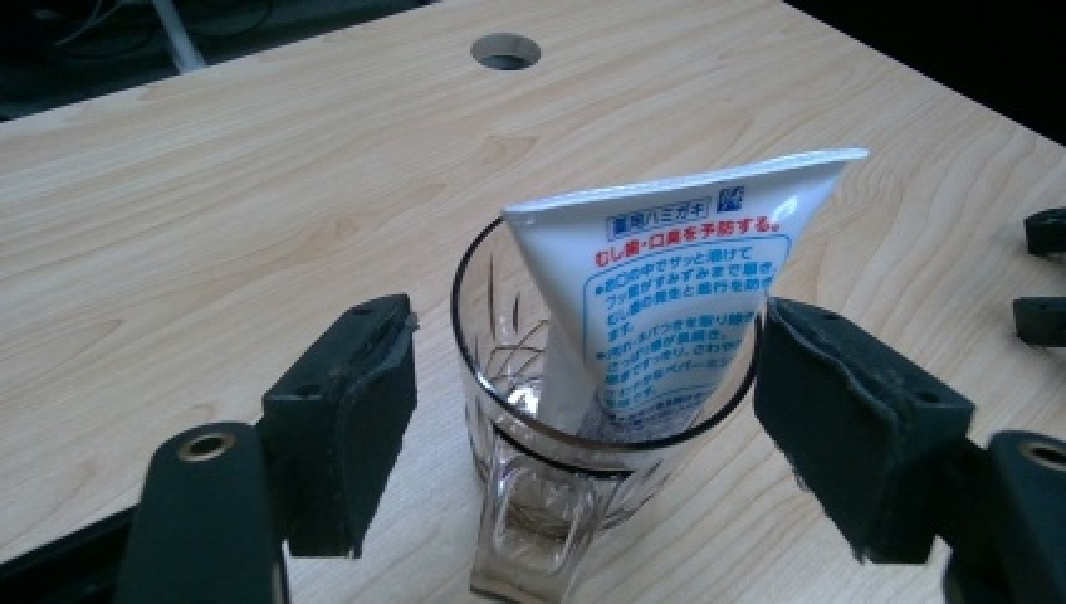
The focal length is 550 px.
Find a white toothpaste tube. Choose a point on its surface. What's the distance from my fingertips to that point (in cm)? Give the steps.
Where the fingertips would meet: pixel (582, 333), depth ≈ 11.2 cm
White toothpaste tube: pixel (657, 257), depth ≈ 9.2 cm
Ahead = object depth − fingertip depth = 9.2 − 11.2 = -2.0 cm
Right of the fingertips ≈ 1.1 cm
Down from the fingertips ≈ -1.4 cm
Total distance = √(ahead² + right² + down²) = √((-2.0)² + 1.1² + (-1.4)²) = 2.7 cm
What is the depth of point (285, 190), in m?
0.287
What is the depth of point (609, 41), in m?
0.398
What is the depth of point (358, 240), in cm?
27.1
